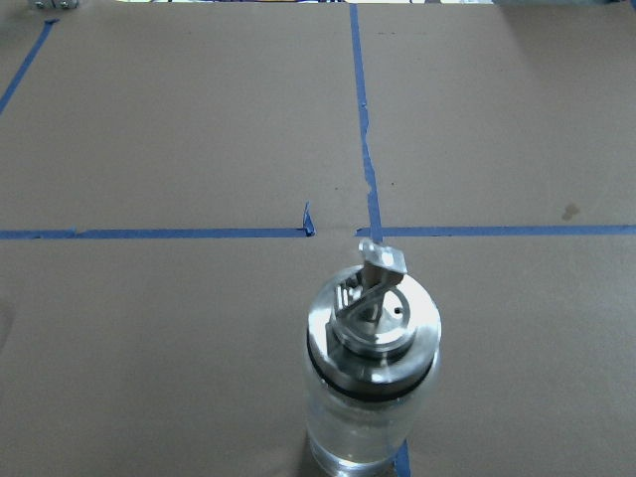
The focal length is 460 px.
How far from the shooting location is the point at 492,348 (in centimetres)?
34.6

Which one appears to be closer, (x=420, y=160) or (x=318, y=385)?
(x=318, y=385)

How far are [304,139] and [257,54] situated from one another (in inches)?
6.53

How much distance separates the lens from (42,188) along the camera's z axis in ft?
1.418

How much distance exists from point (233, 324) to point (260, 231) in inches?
3.61

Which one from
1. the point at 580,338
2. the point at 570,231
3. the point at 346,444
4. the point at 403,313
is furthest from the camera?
the point at 570,231

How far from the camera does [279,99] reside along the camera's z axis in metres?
0.517

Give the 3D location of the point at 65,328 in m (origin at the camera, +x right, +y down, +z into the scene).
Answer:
(-0.193, 0.070, 0.349)

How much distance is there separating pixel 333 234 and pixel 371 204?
0.050m

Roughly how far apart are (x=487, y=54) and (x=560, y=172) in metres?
0.208

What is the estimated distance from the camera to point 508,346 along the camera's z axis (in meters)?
0.347

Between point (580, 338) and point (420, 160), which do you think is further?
point (420, 160)

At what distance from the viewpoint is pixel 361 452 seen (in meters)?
0.224

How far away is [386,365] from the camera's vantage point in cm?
16.6

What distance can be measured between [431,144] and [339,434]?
343 mm

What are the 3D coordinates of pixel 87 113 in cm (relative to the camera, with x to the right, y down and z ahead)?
(-25.1, -13.4, 49.7)

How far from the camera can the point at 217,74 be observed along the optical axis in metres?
0.543

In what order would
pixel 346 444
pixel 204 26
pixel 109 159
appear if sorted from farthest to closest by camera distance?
pixel 204 26 > pixel 109 159 > pixel 346 444

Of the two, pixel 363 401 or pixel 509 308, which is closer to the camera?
pixel 363 401

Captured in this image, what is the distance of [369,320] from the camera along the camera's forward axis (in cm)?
16.6

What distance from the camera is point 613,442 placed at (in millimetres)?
307

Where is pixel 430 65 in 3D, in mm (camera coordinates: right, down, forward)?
(136, -210, 562)

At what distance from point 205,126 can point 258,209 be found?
0.130m
